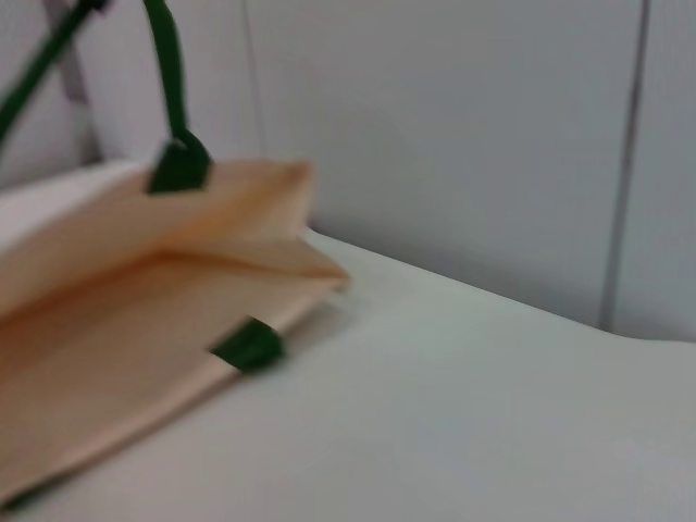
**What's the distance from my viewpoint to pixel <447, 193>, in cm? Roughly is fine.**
54 cm

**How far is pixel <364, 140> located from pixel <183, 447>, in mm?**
315 mm

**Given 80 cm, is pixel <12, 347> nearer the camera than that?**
Yep

